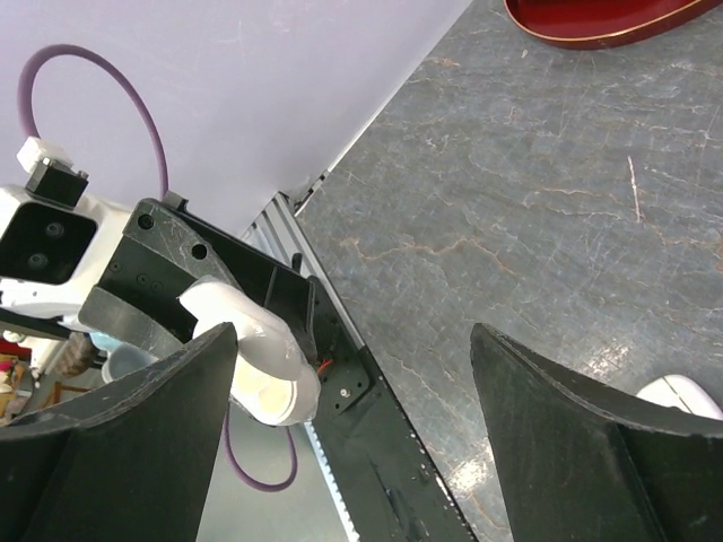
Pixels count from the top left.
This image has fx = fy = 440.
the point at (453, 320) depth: 47 centimetres
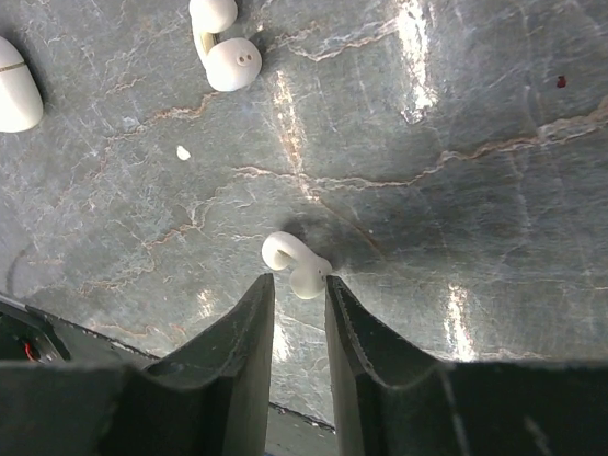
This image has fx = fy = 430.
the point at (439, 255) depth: 13 centimetres
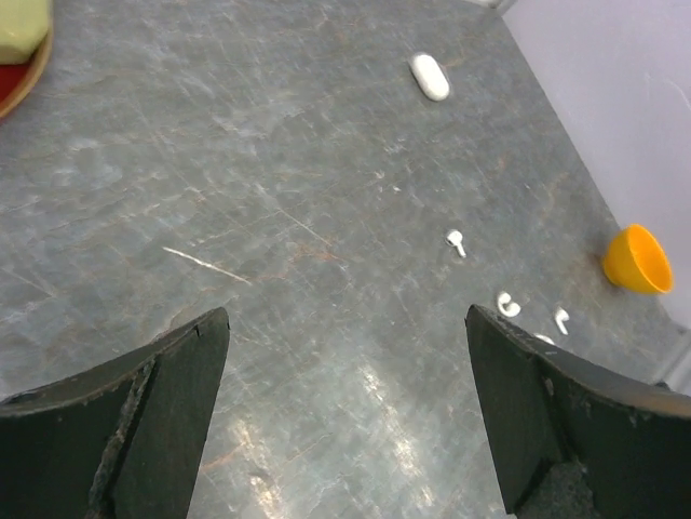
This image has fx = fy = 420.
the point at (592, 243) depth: 67 centimetres
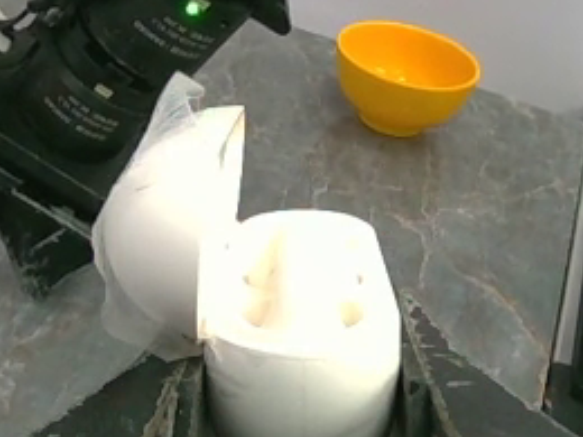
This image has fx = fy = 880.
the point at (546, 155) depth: 70 centimetres
